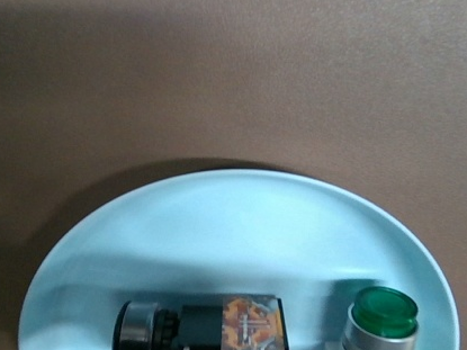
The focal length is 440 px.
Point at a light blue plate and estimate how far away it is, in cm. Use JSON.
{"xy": [289, 236], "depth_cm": 17.6}
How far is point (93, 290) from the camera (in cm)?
18.8
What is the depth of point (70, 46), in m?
0.151
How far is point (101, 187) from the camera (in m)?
0.173
